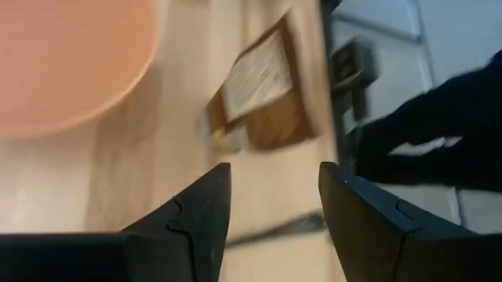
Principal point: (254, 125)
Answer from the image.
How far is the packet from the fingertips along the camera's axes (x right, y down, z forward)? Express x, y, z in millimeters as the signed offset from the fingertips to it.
[-5, -39, 88]
